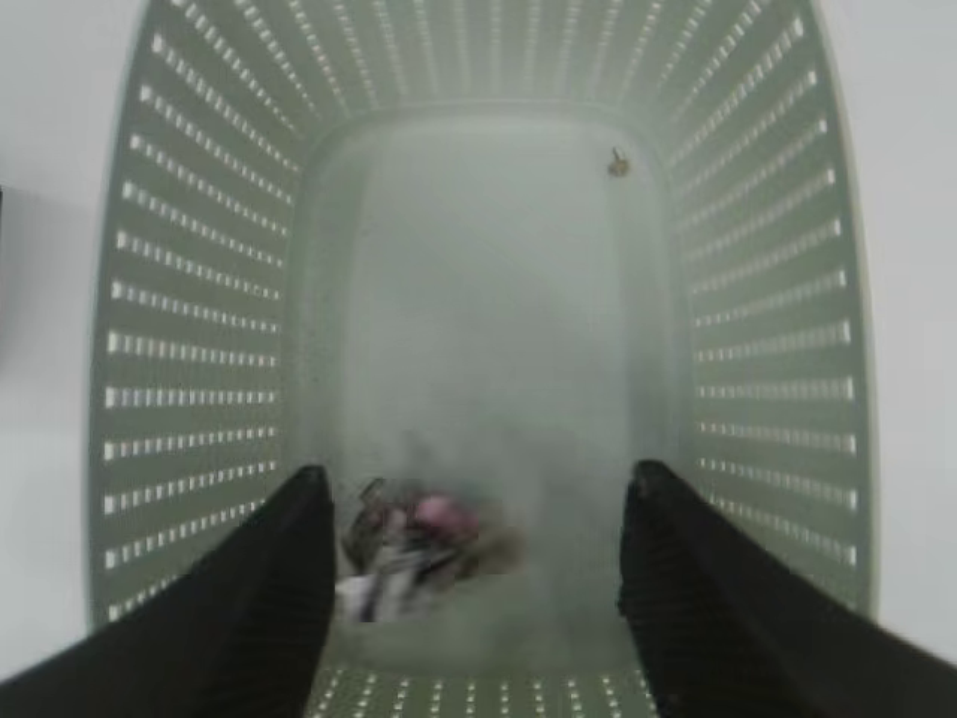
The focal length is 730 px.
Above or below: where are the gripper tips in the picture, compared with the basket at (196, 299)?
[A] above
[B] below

[B]

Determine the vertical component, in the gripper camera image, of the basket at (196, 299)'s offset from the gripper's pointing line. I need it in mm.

Up 1 mm.

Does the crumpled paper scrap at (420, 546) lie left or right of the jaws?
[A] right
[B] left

[B]

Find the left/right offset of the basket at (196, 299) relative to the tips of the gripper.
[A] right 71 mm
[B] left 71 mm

[B]

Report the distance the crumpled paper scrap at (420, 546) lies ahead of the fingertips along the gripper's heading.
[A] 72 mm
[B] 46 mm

[A]

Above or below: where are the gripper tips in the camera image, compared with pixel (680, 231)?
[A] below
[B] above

[A]

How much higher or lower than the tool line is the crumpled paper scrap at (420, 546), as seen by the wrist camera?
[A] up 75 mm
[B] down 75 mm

[B]

